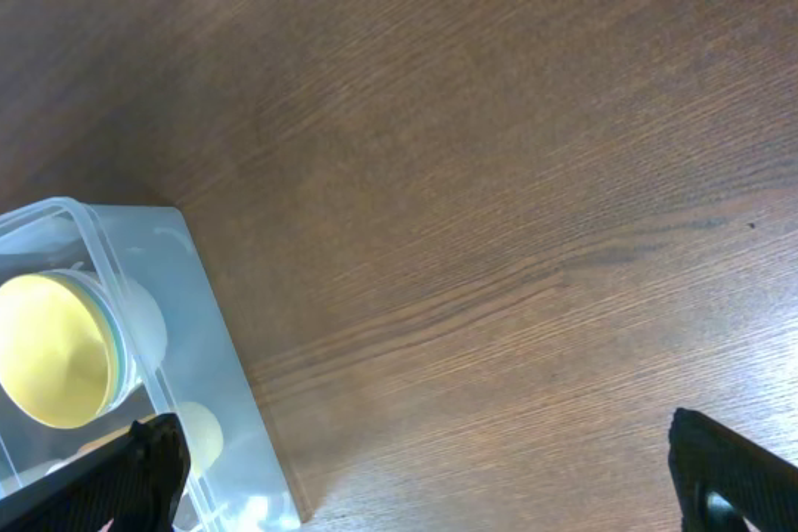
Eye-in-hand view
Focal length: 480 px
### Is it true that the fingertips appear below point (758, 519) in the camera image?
No.

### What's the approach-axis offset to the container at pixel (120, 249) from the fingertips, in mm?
Something like 212 mm.

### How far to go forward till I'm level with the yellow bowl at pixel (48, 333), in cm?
The yellow bowl at pixel (48, 333): 22.8 cm.

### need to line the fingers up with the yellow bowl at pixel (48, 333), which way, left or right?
Pretty sure it's left.

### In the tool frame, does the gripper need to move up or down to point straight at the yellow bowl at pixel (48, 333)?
It's down.

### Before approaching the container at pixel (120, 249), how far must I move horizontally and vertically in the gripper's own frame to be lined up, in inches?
It's 7.6 in left and 1.9 in down in the gripper's frame.

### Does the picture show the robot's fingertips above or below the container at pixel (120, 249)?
In the picture, the robot's fingertips are below the container at pixel (120, 249).

